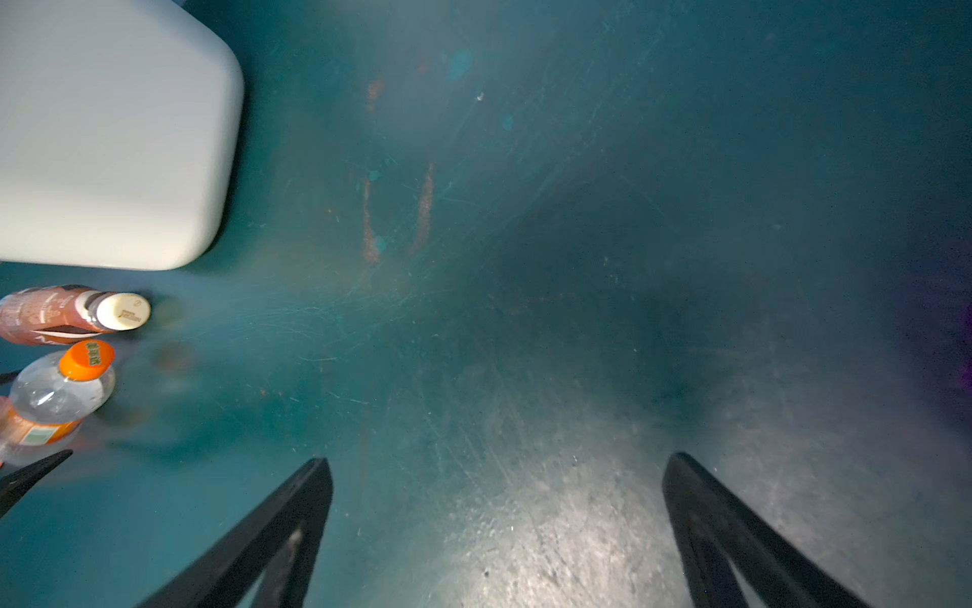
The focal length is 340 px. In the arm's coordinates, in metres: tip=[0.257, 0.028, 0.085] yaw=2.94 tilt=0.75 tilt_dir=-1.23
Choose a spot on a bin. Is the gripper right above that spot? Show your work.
Bin: at (105, 132)
Spot straight below the gripper: (553, 417)
Offset right in the image ≈ -0.261 m
Offset up in the image ≈ 0.155 m
Image right, in the arm's axes = (cos(yaw), sin(yaw)) = (cos(2.94), sin(2.94)) = (-0.980, 0.200)
Image up, in the arm's axes = (-sin(yaw), cos(yaw)) = (-0.200, -0.980)
Move = offset right × image right + offset up × image up = -0.261 × (-0.980, 0.200) + 0.155 × (-0.200, -0.980) = (0.225, -0.204) m
Goal = tip + move = (0.257, 0.028) + (0.225, -0.204) = (0.482, -0.176) m
Distance to move = √(0.225² + (-0.204)²) = 0.304 m
Lined up (within 0.02 m)? 0.304 ≥ 0.02, so no
